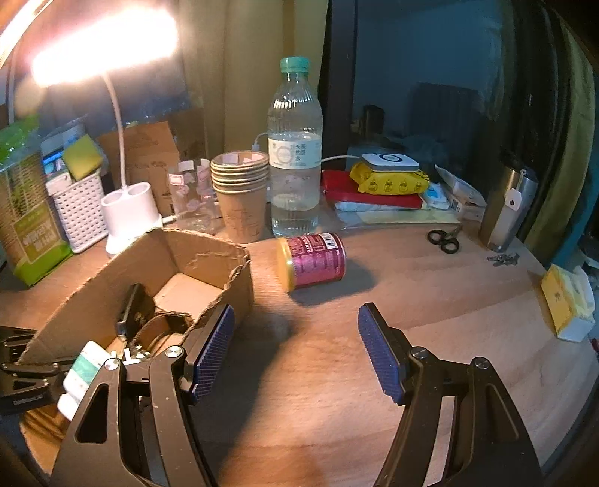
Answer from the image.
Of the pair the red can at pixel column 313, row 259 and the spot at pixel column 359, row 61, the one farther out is the spot at pixel column 359, row 61.
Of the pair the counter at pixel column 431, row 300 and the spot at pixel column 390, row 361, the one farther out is the counter at pixel column 431, row 300.
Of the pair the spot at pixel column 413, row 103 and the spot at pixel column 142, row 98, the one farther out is the spot at pixel column 413, row 103.
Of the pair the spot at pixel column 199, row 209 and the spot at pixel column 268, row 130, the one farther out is the spot at pixel column 199, row 209.
